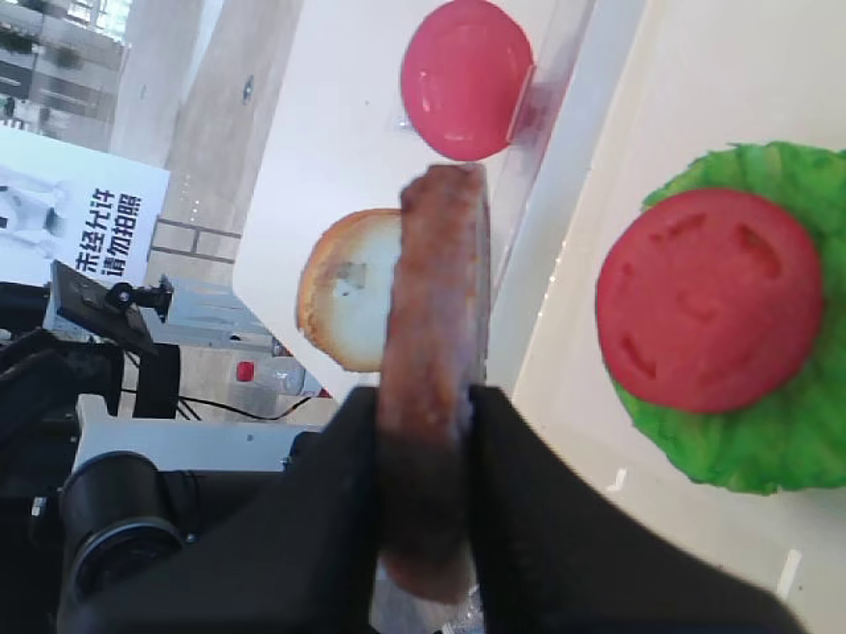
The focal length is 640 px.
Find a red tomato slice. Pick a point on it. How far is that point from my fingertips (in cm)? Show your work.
Where the fingertips would meet: pixel (424, 428), depth: about 12.2 cm
Red tomato slice: pixel (709, 289), depth: about 22.7 cm
Ahead = object depth - fingertip depth = 22.7 - 12.2 = 10.5 cm
Right of the fingertips: about 9.9 cm
Down from the fingertips: about -2.7 cm
Distance = sqrt(ahead^2 + right^2 + down^2) = sqrt(10.5^2 + 9.9^2 + (-2.7)^2) = 14.7 cm
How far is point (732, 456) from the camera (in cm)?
21.5
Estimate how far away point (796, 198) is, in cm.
21.8
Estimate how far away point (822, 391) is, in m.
0.198
